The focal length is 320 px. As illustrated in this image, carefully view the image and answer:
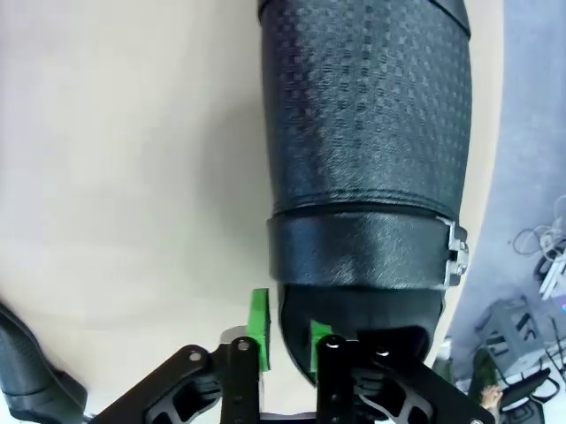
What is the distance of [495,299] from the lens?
1676 millimetres

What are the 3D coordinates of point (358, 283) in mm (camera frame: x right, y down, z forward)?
(24, 21, 101)

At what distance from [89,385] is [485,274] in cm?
183.5

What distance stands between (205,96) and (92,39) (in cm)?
6.9

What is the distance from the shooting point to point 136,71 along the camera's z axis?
136 millimetres

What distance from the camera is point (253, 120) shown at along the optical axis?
6.06 inches

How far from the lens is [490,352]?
5.505ft

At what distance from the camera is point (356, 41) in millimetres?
92

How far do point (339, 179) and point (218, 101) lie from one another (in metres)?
0.083

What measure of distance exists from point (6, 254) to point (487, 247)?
1.779 metres

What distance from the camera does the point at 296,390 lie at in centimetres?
33.2

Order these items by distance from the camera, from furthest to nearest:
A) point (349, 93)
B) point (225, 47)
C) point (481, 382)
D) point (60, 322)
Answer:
point (481, 382) > point (60, 322) > point (225, 47) > point (349, 93)

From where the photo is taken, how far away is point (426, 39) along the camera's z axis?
0.310ft

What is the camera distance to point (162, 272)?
21.5 cm

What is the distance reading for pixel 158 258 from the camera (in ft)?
0.678

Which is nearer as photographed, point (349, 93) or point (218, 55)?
point (349, 93)

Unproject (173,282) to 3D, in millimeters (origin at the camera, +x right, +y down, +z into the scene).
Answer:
(-79, 47, 220)

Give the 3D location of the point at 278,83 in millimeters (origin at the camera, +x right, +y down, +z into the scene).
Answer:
(-2, -47, 106)

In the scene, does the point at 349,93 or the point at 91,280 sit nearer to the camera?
the point at 349,93

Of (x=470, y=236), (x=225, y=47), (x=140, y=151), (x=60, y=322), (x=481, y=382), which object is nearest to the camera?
(x=225, y=47)

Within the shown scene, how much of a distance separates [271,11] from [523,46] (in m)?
1.312

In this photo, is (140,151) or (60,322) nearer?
(140,151)

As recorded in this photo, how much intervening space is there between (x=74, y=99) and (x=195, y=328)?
7.81 inches
